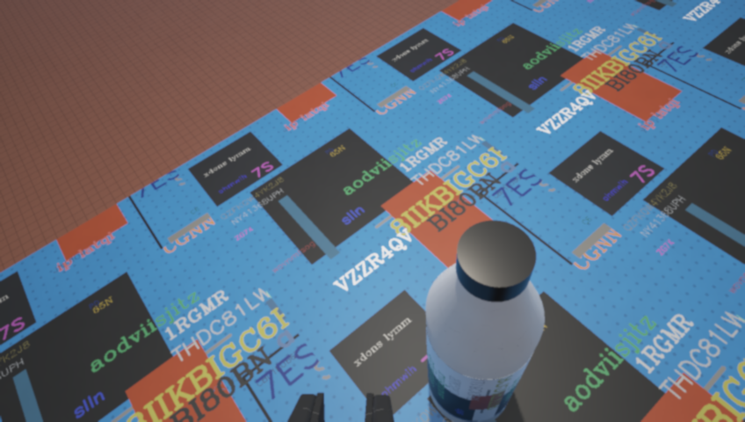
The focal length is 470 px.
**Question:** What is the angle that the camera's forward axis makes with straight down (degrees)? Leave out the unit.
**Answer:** 36

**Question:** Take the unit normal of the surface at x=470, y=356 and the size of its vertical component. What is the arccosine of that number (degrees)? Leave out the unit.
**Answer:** 67

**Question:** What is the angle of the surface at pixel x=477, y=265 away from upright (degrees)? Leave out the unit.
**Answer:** 90

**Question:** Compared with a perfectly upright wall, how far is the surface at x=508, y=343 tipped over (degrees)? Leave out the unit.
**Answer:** 23

